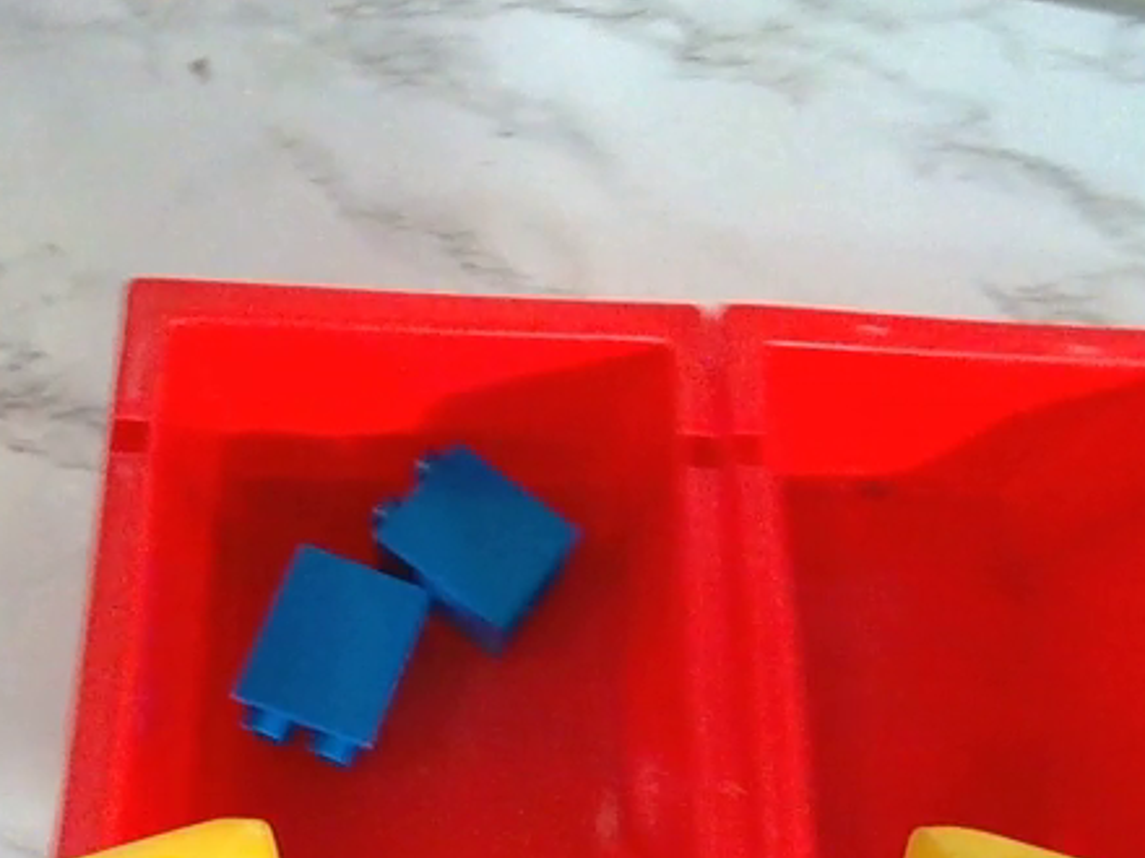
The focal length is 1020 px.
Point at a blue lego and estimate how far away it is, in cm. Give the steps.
Position in the image: (344, 622)
Edges: (299, 726), (367, 569)
Span in the image = √((367 - 299)² + (726 - 569)²) = 171 px
Actual span ≈ 3.9 cm
Depth = focal length × actual span / span in the image = 1020 × 3.9 / 171 = 23.3 cm
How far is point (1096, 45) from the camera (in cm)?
36.9
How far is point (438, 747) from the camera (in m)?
0.258
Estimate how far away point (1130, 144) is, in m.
0.357
